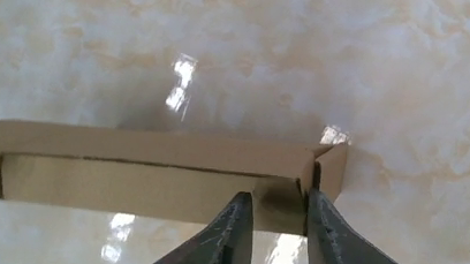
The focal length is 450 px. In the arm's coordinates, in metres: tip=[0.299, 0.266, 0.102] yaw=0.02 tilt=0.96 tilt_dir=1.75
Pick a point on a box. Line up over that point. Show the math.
Box: pixel (165, 175)
Spot straight below the gripper: (280, 201)
Gap right in the image: about -0.041 m
Gap up in the image: about 0.008 m
Image right, in the arm's axes = (cos(yaw), sin(yaw)) = (cos(0.02), sin(0.02)) = (1.000, 0.020)
Image up, in the arm's axes = (-sin(yaw), cos(yaw)) = (-0.020, 1.000)
Move = gap right * image right + gap up * image up = -0.041 * (1.000, 0.020) + 0.008 * (-0.020, 1.000) = (-0.041, 0.007) m
New position = tip + move = (0.299, 0.266) + (-0.041, 0.007) = (0.258, 0.273) m
Length of the move = sqrt((-0.041)^2 + 0.007^2) = 0.042 m
Lined up to begin with (within 0.02 m)? 0.042 >= 0.02, so no
